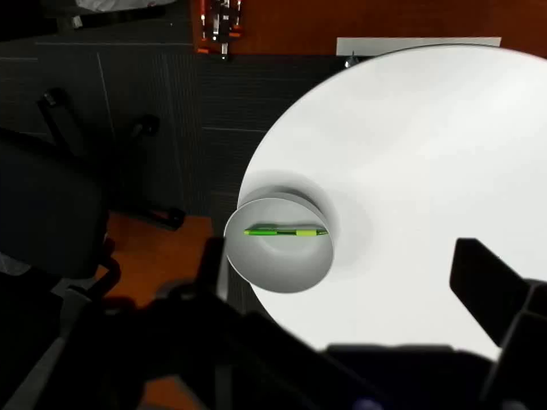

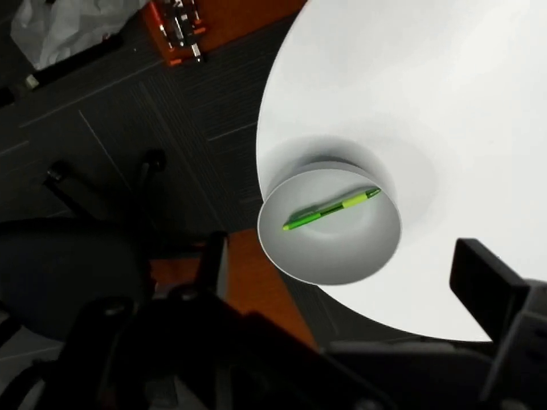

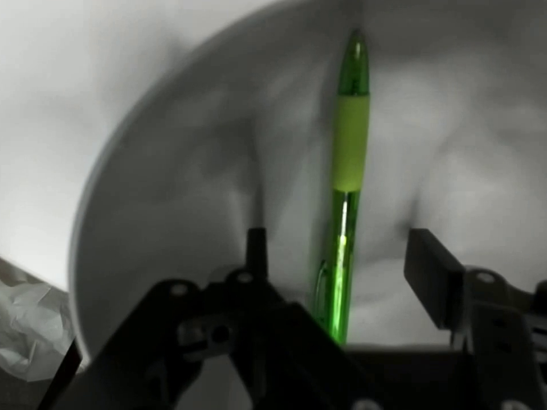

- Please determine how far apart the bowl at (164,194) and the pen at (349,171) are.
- approximately 0.061 meters
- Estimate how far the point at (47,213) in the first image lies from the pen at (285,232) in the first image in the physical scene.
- approximately 0.840 meters
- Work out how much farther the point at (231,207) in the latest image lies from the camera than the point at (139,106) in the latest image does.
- approximately 0.061 meters
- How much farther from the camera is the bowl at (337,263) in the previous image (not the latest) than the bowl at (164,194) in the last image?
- 0.421 meters
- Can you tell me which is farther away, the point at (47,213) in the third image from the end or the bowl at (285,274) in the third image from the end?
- the point at (47,213) in the third image from the end
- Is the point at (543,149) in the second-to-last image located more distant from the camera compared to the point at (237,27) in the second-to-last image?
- no
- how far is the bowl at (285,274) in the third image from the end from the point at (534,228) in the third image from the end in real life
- approximately 0.362 meters
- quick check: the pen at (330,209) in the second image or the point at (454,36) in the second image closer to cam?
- the point at (454,36) in the second image
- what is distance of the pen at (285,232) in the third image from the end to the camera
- approximately 0.653 meters
